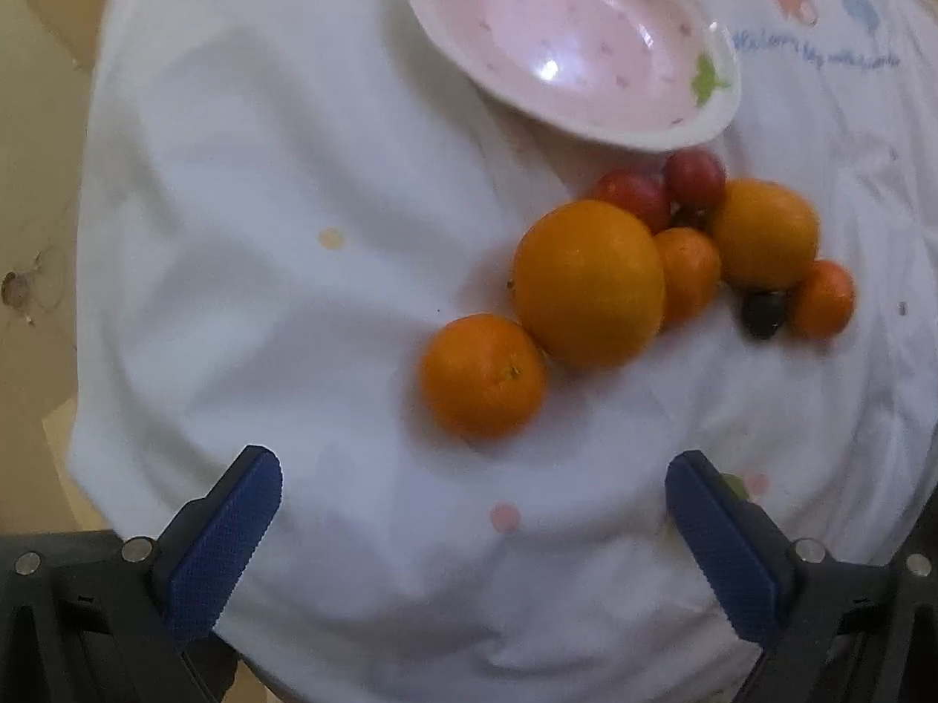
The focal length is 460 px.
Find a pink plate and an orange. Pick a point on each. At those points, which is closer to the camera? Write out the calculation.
Pink plate: at (562, 21), depth ~ 22.6 cm
Orange: at (587, 276), depth ~ 14.6 cm
Depths: 14.6 < 22.6
Answer: orange
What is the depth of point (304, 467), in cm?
14.3
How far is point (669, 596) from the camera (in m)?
0.16
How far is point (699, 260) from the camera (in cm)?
17.5
